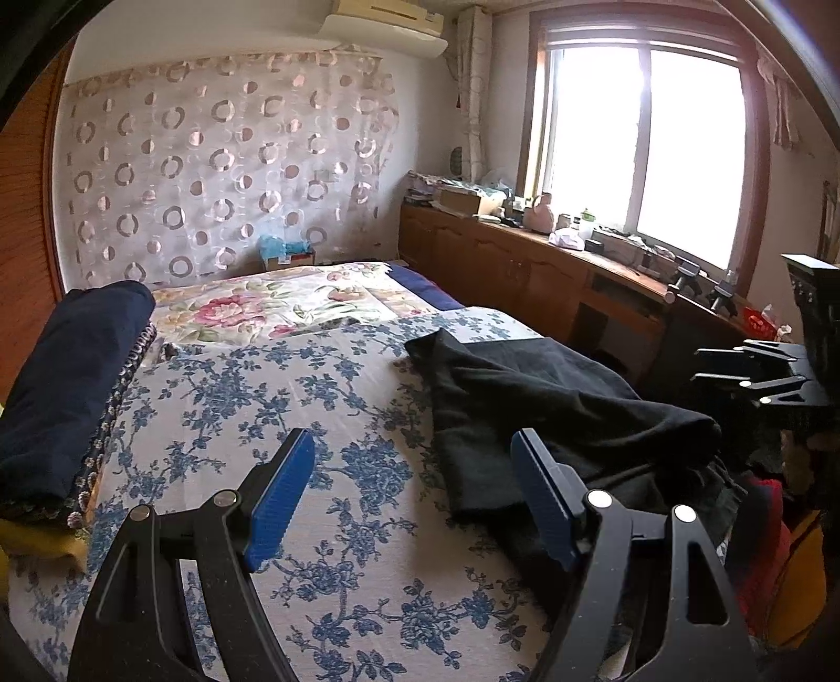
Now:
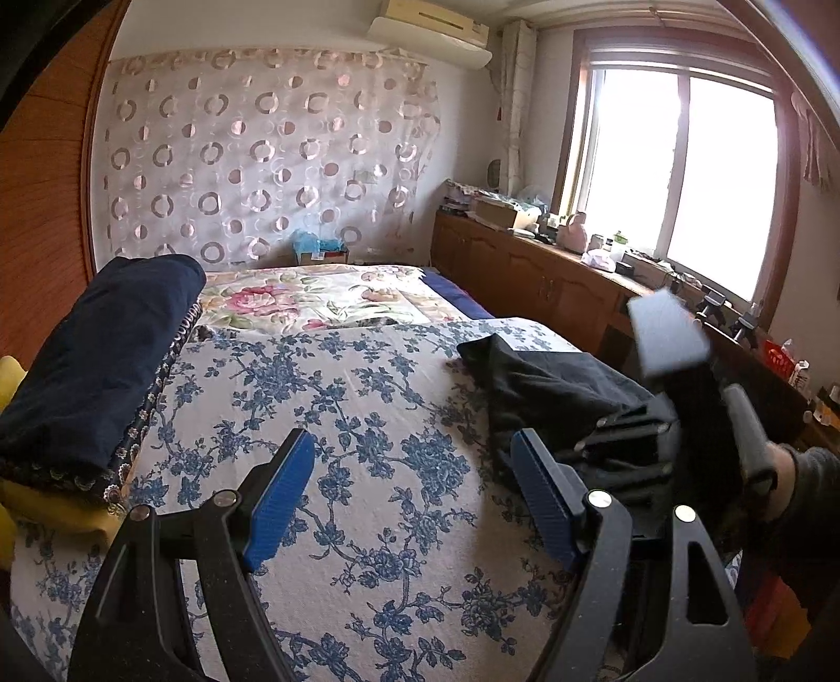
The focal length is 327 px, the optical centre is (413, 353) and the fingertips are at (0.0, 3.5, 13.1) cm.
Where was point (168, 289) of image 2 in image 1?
[113, 319]
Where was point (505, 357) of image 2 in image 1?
[449, 351]
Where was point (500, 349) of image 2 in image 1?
[444, 344]
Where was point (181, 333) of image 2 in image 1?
[133, 359]
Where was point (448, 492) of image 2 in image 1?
[388, 500]
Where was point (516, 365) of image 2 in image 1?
[461, 359]
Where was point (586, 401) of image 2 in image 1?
[536, 391]
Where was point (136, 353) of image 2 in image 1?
[84, 386]
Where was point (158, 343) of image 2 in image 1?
[104, 374]
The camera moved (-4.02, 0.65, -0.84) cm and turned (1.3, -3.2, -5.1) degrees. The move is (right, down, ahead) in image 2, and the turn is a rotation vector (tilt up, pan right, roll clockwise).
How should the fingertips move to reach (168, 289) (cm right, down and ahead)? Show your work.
Same point in image 1: (113, 319)
Lens distortion: too large to triangulate
Depth by eye: about 22.0 cm
Right of the camera: about -21.3 cm
Down from the camera: about -5.6 cm
Offset = (right, down, depth) - fingertips = (-21.3, -5.6, 22.0) - (0.0, 3.5, 13.1) = (-21.3, -9.1, 8.9) cm
Is that point where the fingertips would close? no
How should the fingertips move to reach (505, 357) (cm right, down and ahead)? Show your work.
Same point in image 1: (449, 351)
Lens distortion: small
With the camera's turn undone = (449, 351) rotated by (-1.3, 3.2, 5.1) degrees = (467, 362)
Disparity in x = 467 - 505 = -38 px
Pixels from centre = 467 - 413 = 54 px
Depth = (focal length * move right - pixels from centre * move ahead) / disparity = (327 * (-4.02) - 54 * (-0.84)) / (-38) = (-1314.54 - (-45.36)) / (-38) = -1269.18 / (-38) = 33.4 cm
Right of the camera: about 9.7 cm
Down from the camera: about 0.4 cm
Offset = (right, down, depth) - fingertips = (9.7, 0.4, 33.4) - (0.0, 3.5, 13.1) = (9.7, -3.1, 20.3) cm
Is that point where the fingertips would close? no
